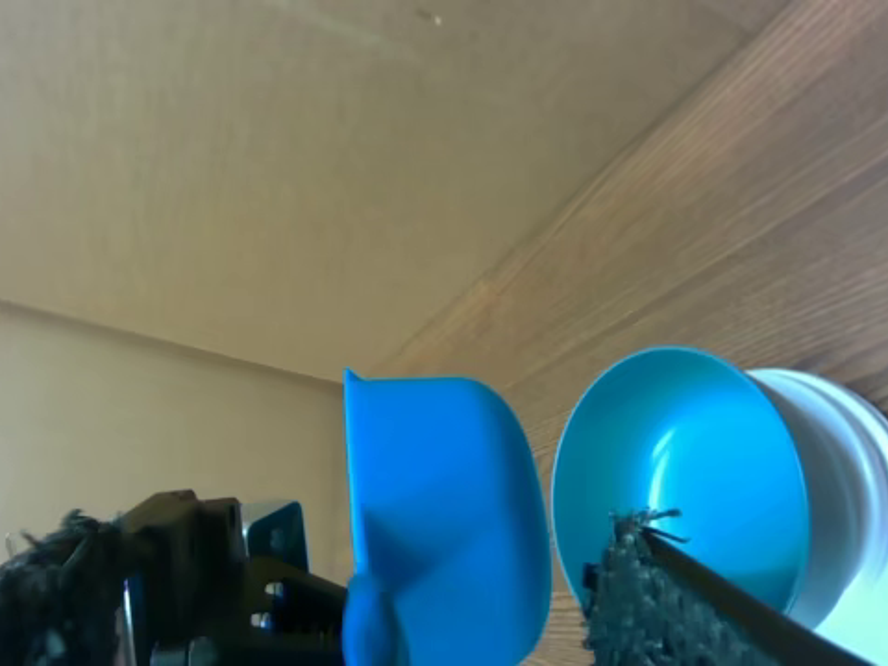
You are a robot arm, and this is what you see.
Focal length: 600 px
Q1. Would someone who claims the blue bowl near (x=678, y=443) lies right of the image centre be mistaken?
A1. no

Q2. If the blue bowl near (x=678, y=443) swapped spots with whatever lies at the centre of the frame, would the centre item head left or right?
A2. right

